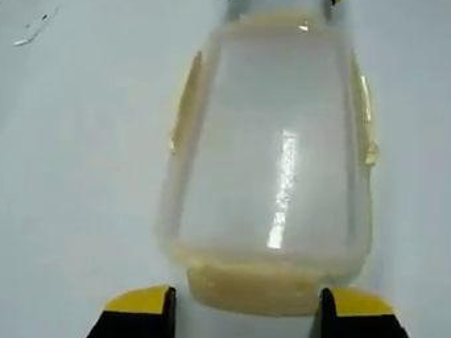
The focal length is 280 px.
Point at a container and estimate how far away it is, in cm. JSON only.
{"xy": [264, 222], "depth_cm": 14.0}
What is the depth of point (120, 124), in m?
0.18
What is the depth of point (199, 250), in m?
0.14
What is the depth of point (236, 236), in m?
0.14
